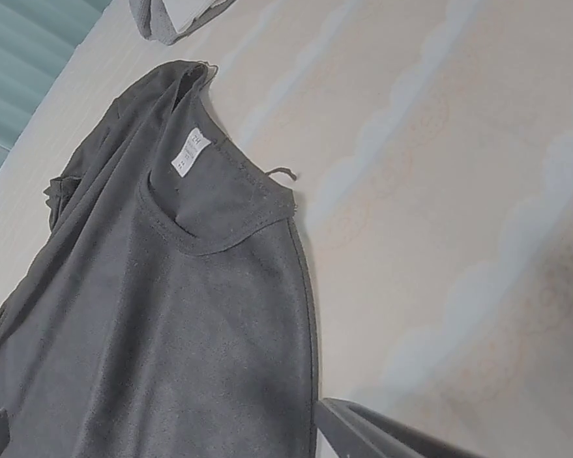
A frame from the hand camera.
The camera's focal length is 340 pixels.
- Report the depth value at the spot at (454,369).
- Roughly 0.102 meters.
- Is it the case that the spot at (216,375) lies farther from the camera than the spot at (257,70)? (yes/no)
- No
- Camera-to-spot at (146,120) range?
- Approximately 0.256 meters.
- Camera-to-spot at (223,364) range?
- Roughly 0.141 meters.
